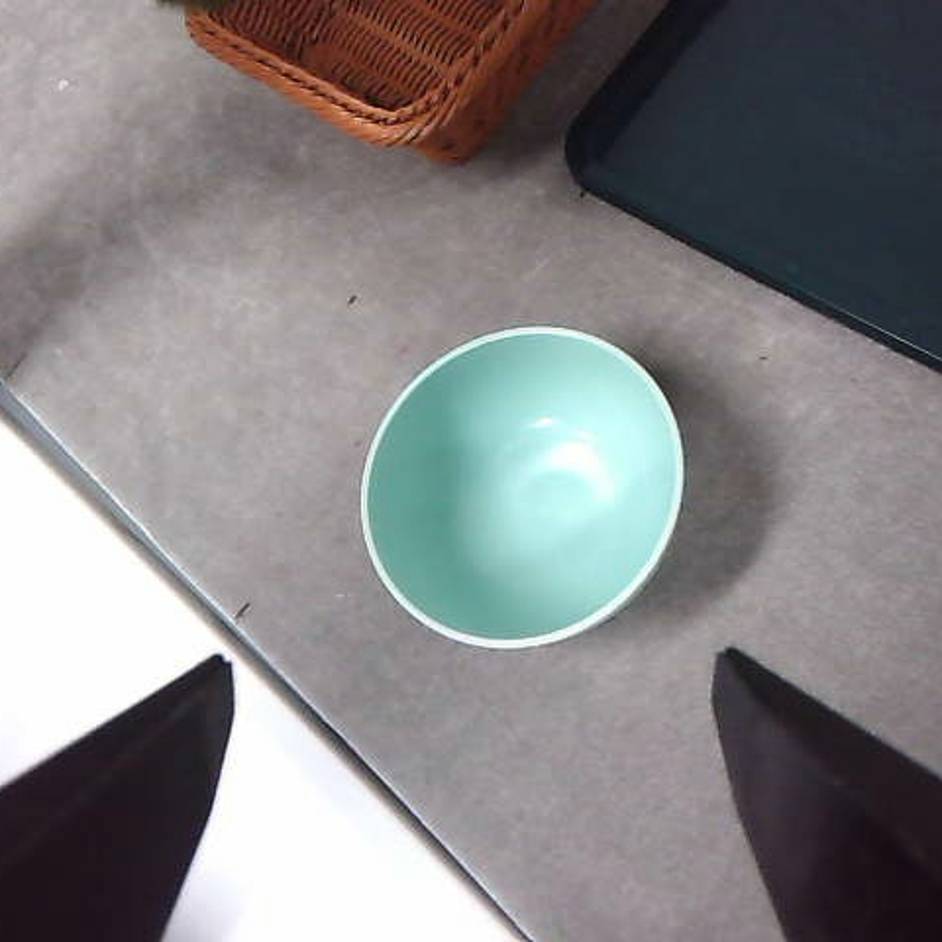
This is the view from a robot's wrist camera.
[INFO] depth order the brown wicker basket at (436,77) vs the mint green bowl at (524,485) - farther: the brown wicker basket
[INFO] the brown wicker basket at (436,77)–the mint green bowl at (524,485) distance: 23.1 centimeters
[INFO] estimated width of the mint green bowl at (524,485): 11.7 centimeters
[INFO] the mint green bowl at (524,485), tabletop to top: 5.1 centimeters
